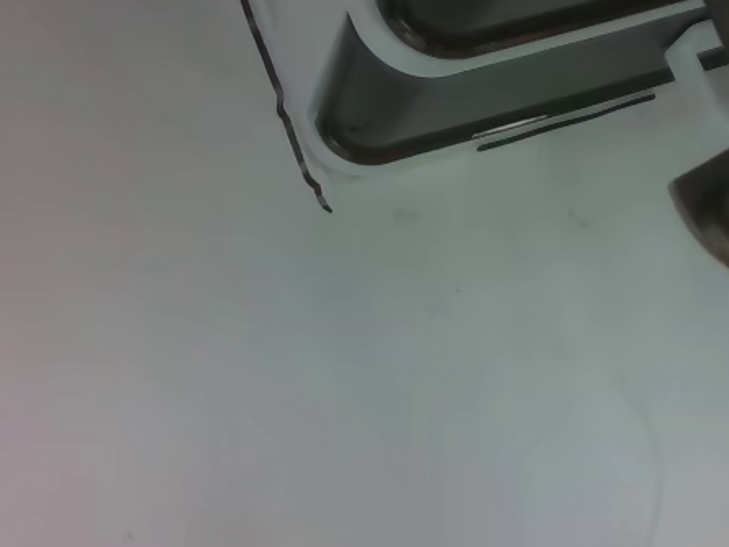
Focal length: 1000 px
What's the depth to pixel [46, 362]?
32.0 cm.
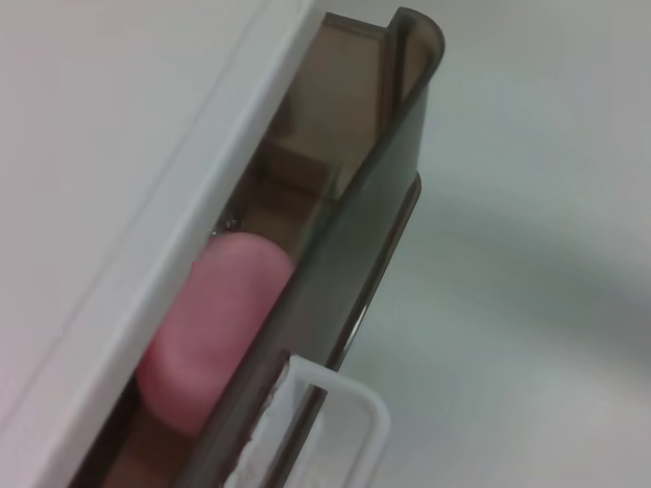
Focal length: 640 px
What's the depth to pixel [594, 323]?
41.1 cm.
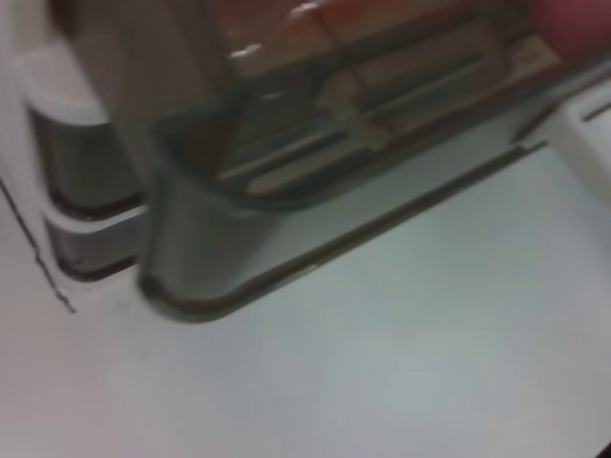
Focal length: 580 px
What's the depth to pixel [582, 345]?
41.3 cm.
